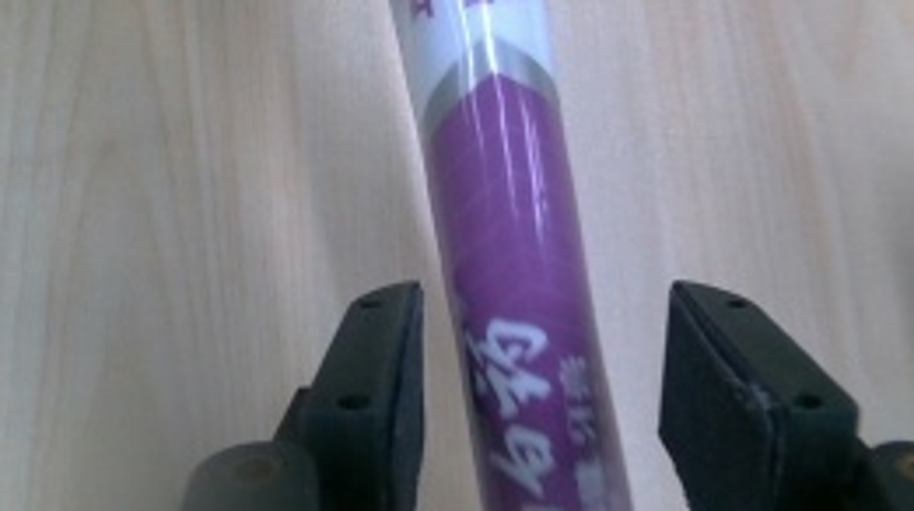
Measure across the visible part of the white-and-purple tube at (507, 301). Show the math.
Real size ~ 1.8 cm
Opposite edges: (452, 311), (586, 287)
Apparent size = sqrt((586 - 452)**2 + (311 - 287)**2) = 136 px
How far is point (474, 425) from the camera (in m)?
0.090
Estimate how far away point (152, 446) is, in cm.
14.7
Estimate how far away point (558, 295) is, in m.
0.097
